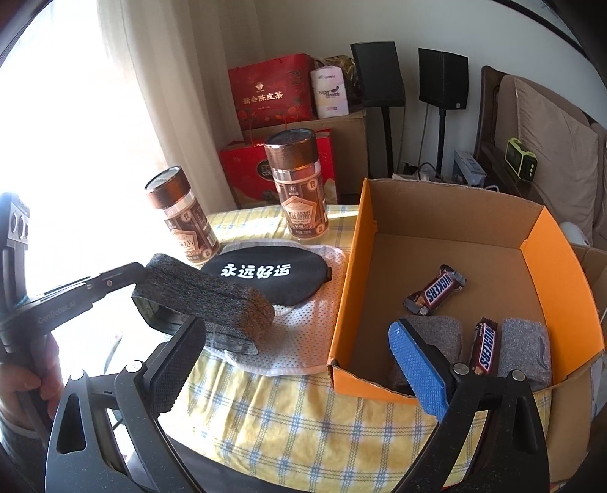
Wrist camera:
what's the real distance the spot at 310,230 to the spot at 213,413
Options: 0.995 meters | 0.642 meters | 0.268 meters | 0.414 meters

0.268 meters

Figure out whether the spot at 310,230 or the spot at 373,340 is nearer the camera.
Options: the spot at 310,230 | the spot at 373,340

the spot at 373,340

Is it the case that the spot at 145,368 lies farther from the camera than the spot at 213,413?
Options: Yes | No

No

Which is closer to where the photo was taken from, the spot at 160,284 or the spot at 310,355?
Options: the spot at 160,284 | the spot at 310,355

the spot at 160,284

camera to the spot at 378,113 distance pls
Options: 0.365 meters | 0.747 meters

0.747 meters

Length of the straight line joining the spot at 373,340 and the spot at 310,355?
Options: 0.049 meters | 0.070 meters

0.070 meters

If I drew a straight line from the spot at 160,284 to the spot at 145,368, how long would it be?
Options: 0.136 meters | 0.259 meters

0.136 meters

